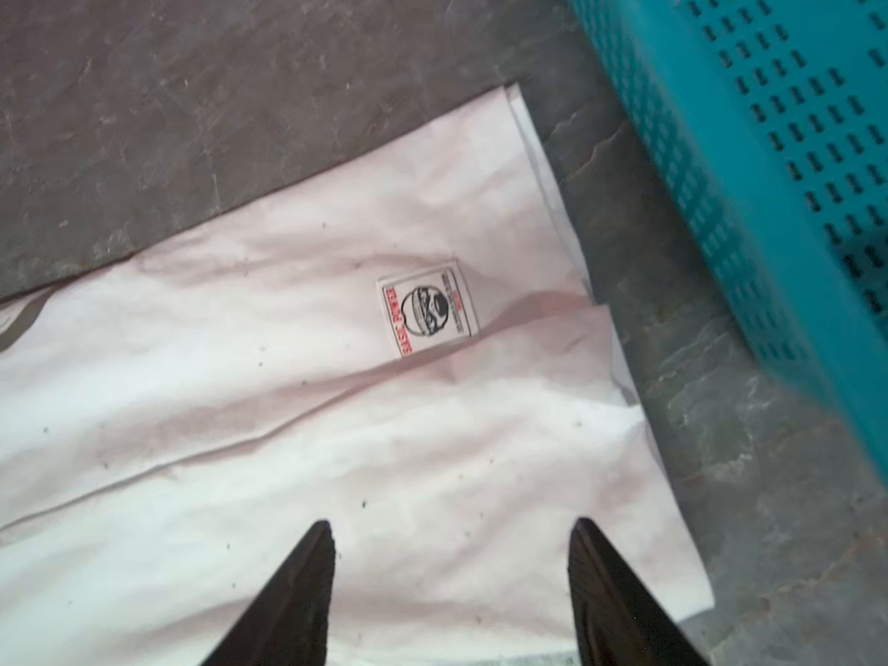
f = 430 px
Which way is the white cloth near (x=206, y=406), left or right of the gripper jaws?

left

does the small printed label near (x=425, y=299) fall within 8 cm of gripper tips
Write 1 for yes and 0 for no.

0

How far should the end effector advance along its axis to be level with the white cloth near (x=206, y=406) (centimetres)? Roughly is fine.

11

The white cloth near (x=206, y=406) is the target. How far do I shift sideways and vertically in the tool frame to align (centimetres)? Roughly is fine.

12 to the left, 6 down

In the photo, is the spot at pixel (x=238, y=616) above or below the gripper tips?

below

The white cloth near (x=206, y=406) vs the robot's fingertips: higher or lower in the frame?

higher

